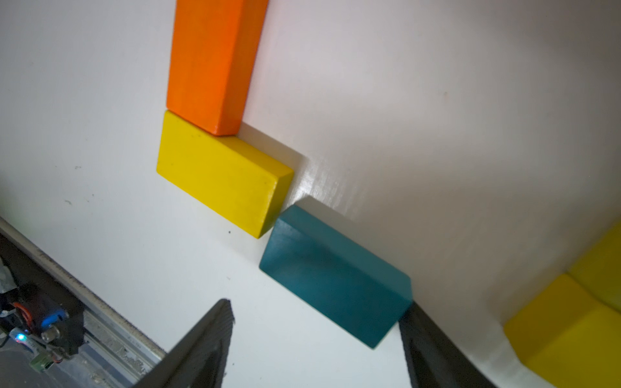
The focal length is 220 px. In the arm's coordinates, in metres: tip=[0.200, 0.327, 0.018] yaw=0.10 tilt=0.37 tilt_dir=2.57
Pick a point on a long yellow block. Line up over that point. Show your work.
Long yellow block: at (218, 168)
Where the gripper would land: (319, 298)
Gap right in the image ≈ -0.040 m
Gap up in the image ≈ 0.059 m
Image right, in the arm's axes = (cos(yaw), sin(yaw)) = (cos(0.10), sin(0.10)) = (0.995, 0.100)
Image up, in the arm's axes = (-sin(yaw), cos(yaw)) = (-0.100, 0.995)
Move = gap right × image right + gap up × image up = -0.040 × (0.995, 0.100) + 0.059 × (-0.100, 0.995) = (-0.046, 0.055) m
New position = tip + move = (0.200, 0.327) + (-0.046, 0.055) = (0.154, 0.382) m
Distance to move = √((-0.046)² + 0.055²) = 0.072 m
Already lined up (within 0.02 m)? 0.072 ≥ 0.02, so no
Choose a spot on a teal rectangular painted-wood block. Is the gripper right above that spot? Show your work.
Teal rectangular painted-wood block: at (339, 278)
Where the gripper would land: (319, 298)
Gap right in the image ≈ 0.012 m
Gap up in the image ≈ 0.023 m
Image right, in the arm's axes = (cos(yaw), sin(yaw)) = (cos(0.10), sin(0.10)) = (0.995, 0.100)
Image up, in the arm's axes = (-sin(yaw), cos(yaw)) = (-0.100, 0.995)
Move = gap right × image right + gap up × image up = 0.012 × (0.995, 0.100) + 0.023 × (-0.100, 0.995) = (0.010, 0.024) m
New position = tip + move = (0.200, 0.327) + (0.010, 0.024) = (0.210, 0.351) m
Distance to move = √(0.010² + 0.024²) = 0.026 m
Lined up (within 0.02 m)? 0.026 ≥ 0.02, so no
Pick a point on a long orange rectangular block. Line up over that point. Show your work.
Long orange rectangular block: at (216, 35)
Where the gripper would land: (319, 298)
Gap right in the image ≈ -0.035 m
Gap up in the image ≈ 0.105 m
Image right, in the arm's axes = (cos(yaw), sin(yaw)) = (cos(0.10), sin(0.10)) = (0.995, 0.100)
Image up, in the arm's axes = (-sin(yaw), cos(yaw)) = (-0.100, 0.995)
Move = gap right × image right + gap up × image up = -0.035 × (0.995, 0.100) + 0.105 × (-0.100, 0.995) = (-0.045, 0.101) m
New position = tip + move = (0.200, 0.327) + (-0.045, 0.101) = (0.155, 0.428) m
Distance to move = √((-0.045)² + 0.101²) = 0.111 m
Already lined up (within 0.02 m)? 0.111 ≥ 0.02, so no
